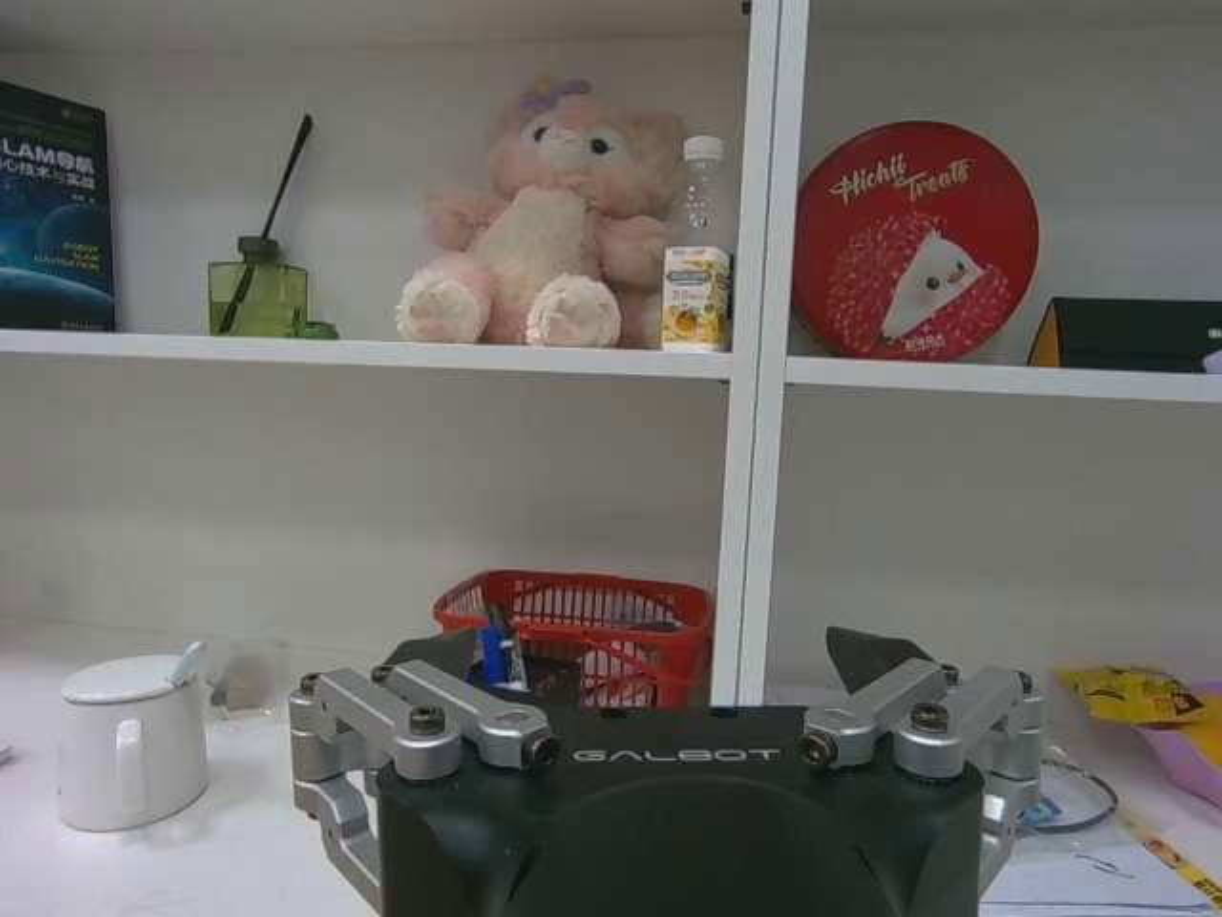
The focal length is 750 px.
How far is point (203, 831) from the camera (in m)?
0.51
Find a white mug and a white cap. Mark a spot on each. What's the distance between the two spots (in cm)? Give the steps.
White mug: at (134, 753), depth ≈ 48.5 cm
White cap: at (701, 148), depth ≈ 60.9 cm
Offset in the image plane ≈ 58.8 cm
Depth offset = 60.9 - 48.5 = 12.4 cm
Total distance = √(offset in the image plane² + depth offset²) = √(58.8² + 12.4²) = 60.1 cm
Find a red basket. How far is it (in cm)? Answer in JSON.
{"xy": [621, 660], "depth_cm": 61.8}
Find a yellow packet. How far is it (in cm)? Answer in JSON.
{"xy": [1121, 696], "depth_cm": 64.8}
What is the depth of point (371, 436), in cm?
83.2
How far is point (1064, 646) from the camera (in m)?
0.74
